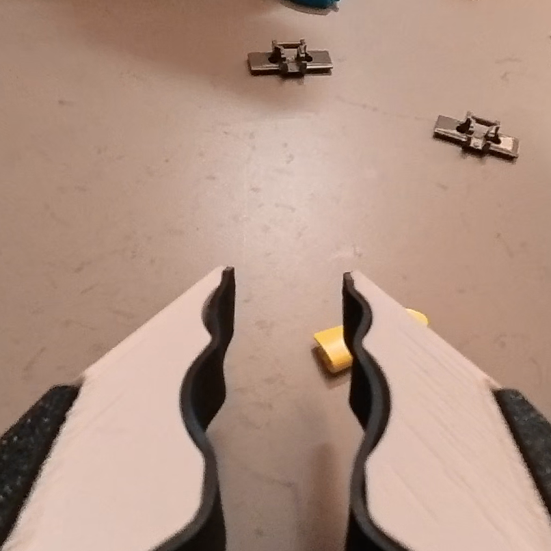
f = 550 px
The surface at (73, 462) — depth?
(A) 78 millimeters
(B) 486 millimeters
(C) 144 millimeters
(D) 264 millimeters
A
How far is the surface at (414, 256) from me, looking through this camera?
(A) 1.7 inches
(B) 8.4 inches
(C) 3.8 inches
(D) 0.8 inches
B
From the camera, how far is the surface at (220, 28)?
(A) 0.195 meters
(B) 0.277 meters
B
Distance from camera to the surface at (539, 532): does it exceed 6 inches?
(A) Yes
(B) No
B
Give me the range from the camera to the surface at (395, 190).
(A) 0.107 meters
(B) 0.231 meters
B
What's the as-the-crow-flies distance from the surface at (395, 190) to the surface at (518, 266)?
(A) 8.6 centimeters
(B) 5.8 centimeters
B
